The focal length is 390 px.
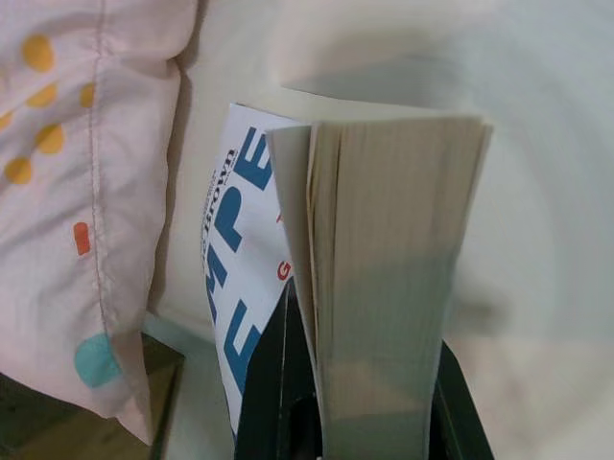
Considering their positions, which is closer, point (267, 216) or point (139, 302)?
point (267, 216)

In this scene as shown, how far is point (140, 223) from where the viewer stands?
0.27 metres

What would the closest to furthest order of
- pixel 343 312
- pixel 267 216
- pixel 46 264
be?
1. pixel 343 312
2. pixel 267 216
3. pixel 46 264

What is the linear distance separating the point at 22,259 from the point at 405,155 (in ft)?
0.76

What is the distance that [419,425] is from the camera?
0.07 metres

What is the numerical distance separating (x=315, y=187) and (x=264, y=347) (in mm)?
35

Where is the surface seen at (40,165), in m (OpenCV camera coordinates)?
(-0.142, -0.031, 0.205)

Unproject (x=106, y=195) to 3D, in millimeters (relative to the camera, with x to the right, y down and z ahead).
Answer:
(-123, -18, 236)

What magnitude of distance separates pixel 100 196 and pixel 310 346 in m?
0.21

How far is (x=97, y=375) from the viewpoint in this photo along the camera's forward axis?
0.862 feet

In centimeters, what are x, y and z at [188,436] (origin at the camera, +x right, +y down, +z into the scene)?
(-26.9, 47.9, 87.0)

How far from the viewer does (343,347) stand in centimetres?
6.2

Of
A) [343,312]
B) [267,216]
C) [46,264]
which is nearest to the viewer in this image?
[343,312]

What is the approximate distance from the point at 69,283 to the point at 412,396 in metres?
0.23

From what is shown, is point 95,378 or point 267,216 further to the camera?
point 95,378

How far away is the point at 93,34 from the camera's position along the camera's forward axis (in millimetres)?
207

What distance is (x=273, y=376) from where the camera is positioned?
0.07m

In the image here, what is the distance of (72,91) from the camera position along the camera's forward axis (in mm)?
206

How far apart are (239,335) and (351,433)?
0.297ft

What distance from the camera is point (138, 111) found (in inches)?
9.50

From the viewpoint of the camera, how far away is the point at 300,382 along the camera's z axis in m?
0.07

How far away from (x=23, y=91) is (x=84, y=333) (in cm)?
14.9

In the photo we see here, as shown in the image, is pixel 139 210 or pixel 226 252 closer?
pixel 226 252
